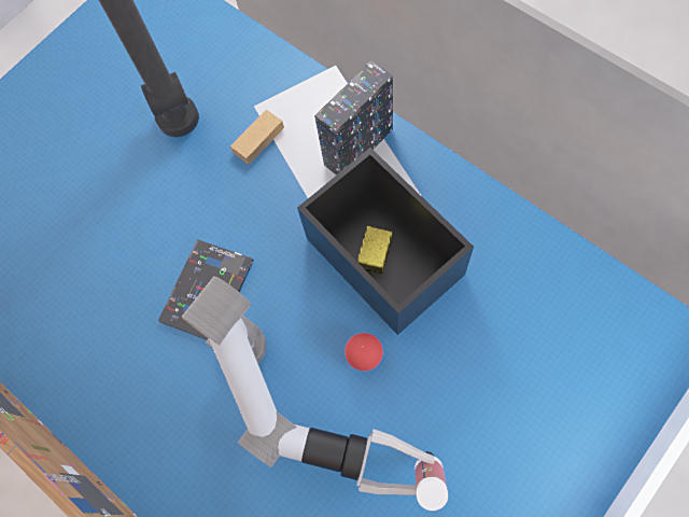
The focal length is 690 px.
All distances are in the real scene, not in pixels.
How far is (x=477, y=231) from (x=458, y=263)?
0.208 m

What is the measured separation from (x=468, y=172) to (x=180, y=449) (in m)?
0.872

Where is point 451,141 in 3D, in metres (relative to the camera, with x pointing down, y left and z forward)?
(-0.358, -0.328, 2.115)

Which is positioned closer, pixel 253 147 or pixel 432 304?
pixel 432 304

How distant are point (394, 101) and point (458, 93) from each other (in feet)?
1.068

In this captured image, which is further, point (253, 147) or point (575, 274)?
point (253, 147)

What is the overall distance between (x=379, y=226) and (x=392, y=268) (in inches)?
4.09

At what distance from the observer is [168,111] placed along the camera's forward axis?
5.198ft

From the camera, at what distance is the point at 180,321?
149.4 cm

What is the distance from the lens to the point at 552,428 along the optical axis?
54.26 inches

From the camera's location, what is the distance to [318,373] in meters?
1.447

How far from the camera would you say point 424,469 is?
4.017ft

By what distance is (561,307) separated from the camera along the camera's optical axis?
4.798 ft

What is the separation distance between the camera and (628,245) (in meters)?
1.901

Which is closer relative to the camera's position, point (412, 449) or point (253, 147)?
point (412, 449)

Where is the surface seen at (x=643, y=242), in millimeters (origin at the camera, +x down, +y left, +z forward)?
(-42, -797, 1842)

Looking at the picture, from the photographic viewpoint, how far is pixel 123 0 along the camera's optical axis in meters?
1.304
